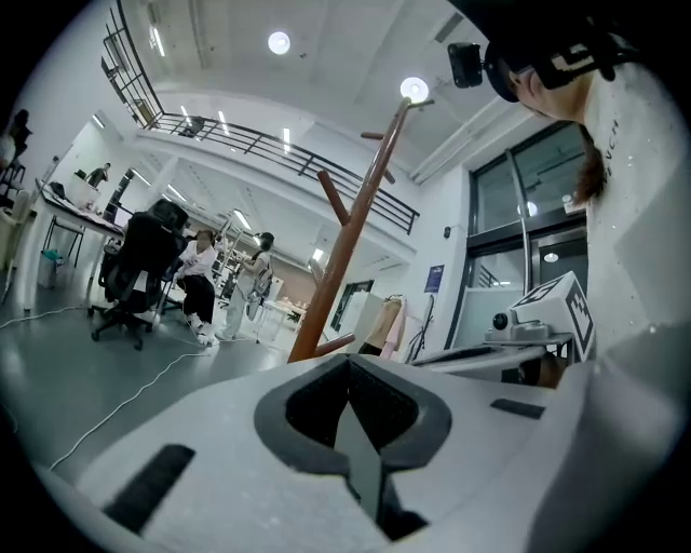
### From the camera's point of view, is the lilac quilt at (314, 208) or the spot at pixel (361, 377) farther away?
Not in frame

### What's the camera depth reading for the spot at pixel (427, 242)? No need to be exact.
~2.5 meters

### Does the coat rack at (352, 227) fall at a range of less than 0.2 meters from the camera? Reply YES or NO.
NO

